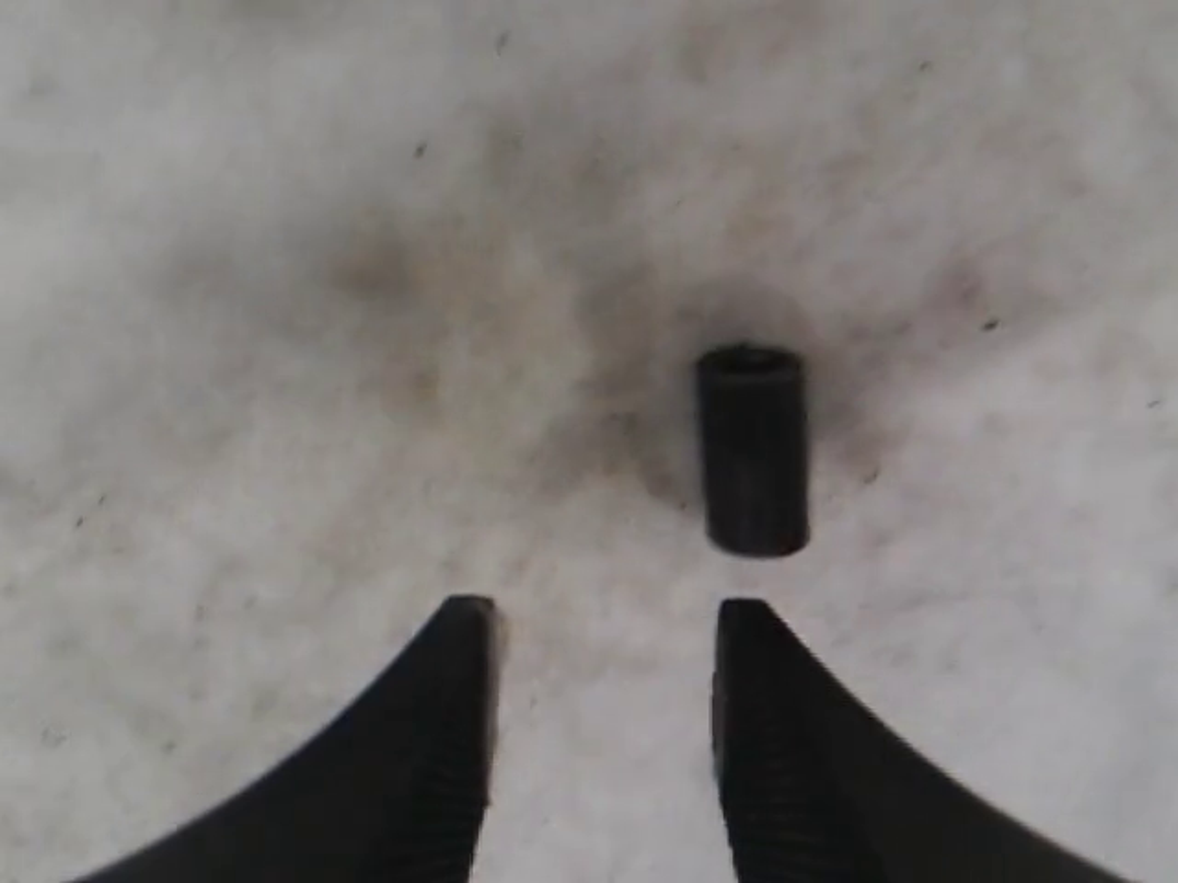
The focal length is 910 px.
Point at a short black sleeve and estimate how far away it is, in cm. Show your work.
Location: (753, 447)
Endpoints: (752, 344), (752, 556)
Apparent size = 556 - 344 = 212 px
Physical size ≈ 3.6 cm
Depth = focal length · physical size / apparent size = 910 · 3.6 / 212 = 15.5 cm
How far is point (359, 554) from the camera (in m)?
0.15
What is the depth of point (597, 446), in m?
0.15
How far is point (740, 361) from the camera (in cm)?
14.7
